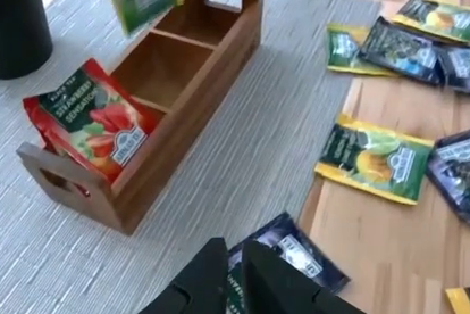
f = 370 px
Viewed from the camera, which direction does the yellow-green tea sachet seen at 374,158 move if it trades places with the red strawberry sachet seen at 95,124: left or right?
Left.
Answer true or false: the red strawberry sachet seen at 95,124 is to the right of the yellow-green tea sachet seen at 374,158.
False.
